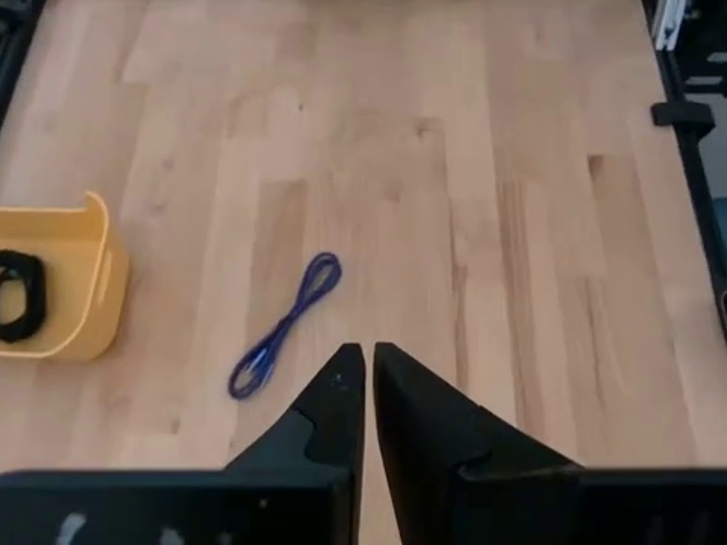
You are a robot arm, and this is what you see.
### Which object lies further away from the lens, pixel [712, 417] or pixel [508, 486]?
pixel [712, 417]

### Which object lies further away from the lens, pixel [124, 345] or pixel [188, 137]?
pixel [188, 137]

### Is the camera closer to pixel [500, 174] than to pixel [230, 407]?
No.

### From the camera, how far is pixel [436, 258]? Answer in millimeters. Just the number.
465

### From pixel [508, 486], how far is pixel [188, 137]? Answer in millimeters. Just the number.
535

